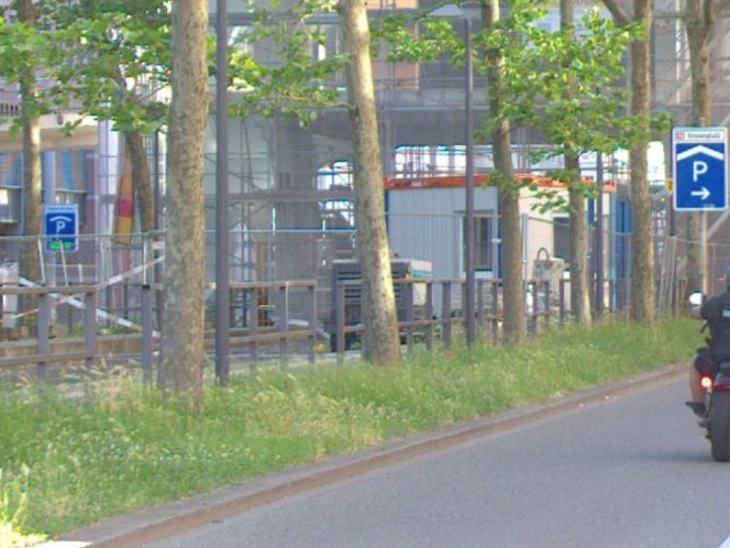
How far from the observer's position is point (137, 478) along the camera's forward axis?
23.2m

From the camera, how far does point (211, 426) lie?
92.6ft

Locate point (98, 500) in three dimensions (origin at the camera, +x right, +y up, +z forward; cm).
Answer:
(-147, -124, 2082)

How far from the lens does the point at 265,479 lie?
960 inches

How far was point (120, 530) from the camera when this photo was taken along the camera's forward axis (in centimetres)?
1992

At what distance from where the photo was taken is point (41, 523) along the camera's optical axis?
19188 mm

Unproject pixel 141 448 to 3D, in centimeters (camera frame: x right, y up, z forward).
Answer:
(-144, -112, 2426)

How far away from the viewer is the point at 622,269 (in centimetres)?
6783

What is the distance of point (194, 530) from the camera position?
20421 millimetres

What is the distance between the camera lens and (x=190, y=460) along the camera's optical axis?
24.0 metres

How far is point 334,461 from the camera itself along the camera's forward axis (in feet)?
87.4
